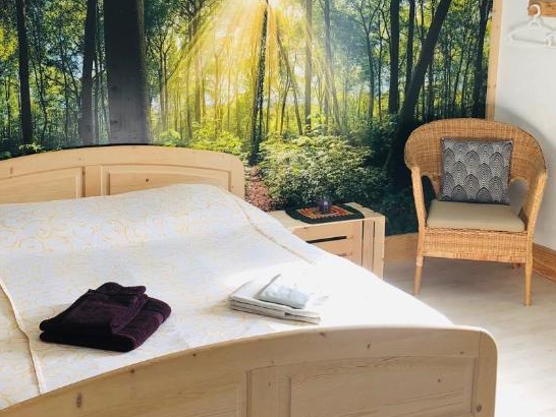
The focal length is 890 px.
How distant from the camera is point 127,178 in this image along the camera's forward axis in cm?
450

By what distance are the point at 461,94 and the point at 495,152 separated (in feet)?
1.78

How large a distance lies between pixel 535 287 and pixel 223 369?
9.62 ft

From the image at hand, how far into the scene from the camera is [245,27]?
4.69 m

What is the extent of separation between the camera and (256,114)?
190 inches

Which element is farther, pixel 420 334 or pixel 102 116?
pixel 102 116

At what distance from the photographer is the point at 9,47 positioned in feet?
13.7

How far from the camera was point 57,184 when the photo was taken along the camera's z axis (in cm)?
435

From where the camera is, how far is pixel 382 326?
9.20 ft

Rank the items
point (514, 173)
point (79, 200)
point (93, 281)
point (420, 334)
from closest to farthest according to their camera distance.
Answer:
point (420, 334), point (93, 281), point (79, 200), point (514, 173)

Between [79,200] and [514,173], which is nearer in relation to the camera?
[79,200]

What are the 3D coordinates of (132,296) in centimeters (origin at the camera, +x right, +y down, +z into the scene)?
(-50, 31, 310)

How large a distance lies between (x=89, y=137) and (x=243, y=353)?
2.17m

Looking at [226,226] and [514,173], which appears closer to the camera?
[226,226]

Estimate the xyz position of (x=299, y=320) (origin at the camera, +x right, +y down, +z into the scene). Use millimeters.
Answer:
(73, 385, 3116)

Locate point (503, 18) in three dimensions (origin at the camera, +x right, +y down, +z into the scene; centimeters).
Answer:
(132, -112, 533)

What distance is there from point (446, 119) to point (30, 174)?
2423mm

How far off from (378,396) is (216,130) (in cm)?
220

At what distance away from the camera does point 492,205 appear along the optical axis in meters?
5.01

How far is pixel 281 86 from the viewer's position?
486 cm

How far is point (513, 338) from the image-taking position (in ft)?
14.4

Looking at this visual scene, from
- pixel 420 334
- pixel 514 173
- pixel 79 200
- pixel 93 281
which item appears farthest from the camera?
pixel 514 173

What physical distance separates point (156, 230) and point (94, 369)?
1413 mm
